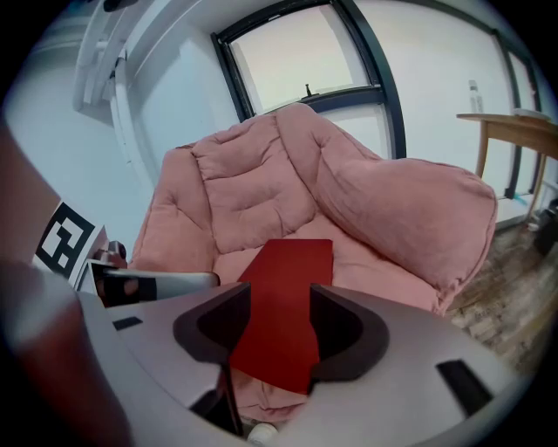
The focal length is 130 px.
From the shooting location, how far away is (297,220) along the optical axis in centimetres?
39.6

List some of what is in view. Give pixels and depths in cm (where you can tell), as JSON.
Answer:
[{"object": "book", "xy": [287, 297], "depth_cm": 14.6}, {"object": "wooden table", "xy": [510, 131]}]

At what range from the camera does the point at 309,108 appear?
1.277ft

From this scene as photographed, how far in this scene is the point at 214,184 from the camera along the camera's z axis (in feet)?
1.433

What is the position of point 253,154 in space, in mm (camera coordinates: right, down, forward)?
(-100, -241, 447)

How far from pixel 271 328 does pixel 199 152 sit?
0.574m

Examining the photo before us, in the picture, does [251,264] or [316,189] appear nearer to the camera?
[251,264]

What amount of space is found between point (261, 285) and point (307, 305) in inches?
2.57

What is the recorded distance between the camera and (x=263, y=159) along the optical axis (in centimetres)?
46.2

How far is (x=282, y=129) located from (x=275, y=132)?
0.102 feet

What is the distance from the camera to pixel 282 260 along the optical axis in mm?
205

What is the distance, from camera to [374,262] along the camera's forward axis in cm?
18.8

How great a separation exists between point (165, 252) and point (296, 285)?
10.18 inches

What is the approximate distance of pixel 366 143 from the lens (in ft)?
2.110

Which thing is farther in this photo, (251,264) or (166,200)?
(166,200)

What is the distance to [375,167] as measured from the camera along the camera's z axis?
0.628 feet

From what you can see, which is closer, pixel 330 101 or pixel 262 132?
pixel 262 132

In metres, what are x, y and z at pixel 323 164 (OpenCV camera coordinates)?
(0.114, -0.148, 0.322)
